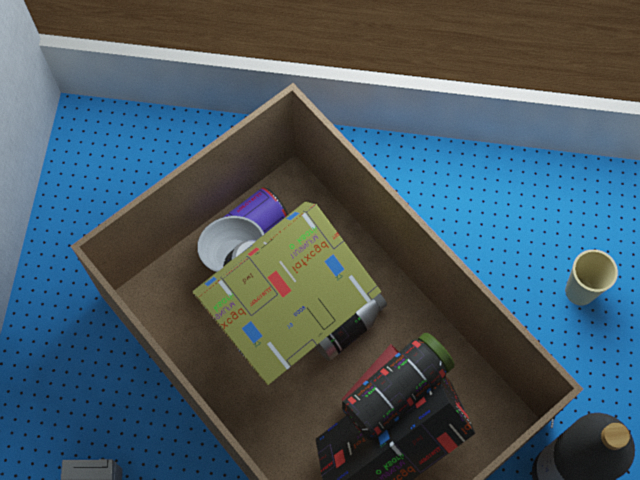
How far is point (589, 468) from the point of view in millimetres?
1314

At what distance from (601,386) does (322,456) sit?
455mm

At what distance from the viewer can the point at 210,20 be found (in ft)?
9.632

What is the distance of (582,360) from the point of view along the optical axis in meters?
1.619

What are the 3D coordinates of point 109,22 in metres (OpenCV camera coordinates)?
(-0.590, -0.609, 2.933)

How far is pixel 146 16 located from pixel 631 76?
4.446 feet

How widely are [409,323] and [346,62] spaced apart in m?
1.398

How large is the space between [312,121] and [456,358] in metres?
0.426

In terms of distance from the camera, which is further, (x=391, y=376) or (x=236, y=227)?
(x=236, y=227)

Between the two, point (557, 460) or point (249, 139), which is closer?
point (557, 460)

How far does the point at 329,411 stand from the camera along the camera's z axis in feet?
5.203

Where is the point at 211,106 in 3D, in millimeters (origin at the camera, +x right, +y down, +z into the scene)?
(-183, -225, 1763)

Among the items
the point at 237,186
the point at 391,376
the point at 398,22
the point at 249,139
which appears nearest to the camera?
the point at 391,376

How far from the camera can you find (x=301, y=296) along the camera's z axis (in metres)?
1.442

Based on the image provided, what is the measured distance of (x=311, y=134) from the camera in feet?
5.252

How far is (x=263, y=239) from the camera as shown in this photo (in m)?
1.457

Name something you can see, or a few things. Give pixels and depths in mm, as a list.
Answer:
- bowl (225, 239): 1615 mm
- box (287, 291): 1436 mm

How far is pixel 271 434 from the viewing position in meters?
1.573
